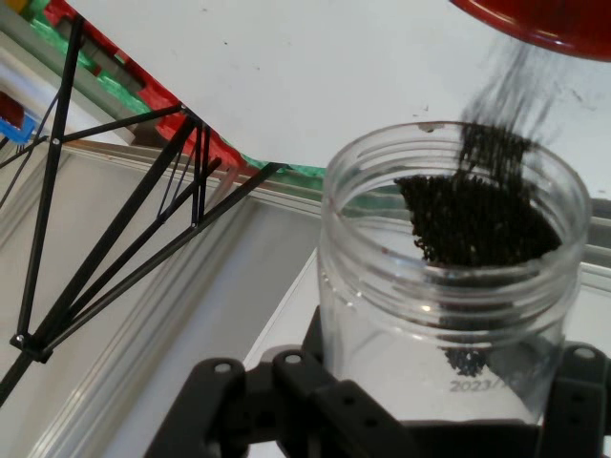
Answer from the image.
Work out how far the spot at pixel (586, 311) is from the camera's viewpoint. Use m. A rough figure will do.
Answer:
~0.57 metres.
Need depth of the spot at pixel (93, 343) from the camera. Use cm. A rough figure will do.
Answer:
~132 centimetres.
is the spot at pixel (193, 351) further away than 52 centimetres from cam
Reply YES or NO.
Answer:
YES.
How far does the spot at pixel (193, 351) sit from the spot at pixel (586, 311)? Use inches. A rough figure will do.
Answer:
~26 inches.
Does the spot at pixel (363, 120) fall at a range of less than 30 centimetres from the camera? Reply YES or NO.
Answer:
NO.
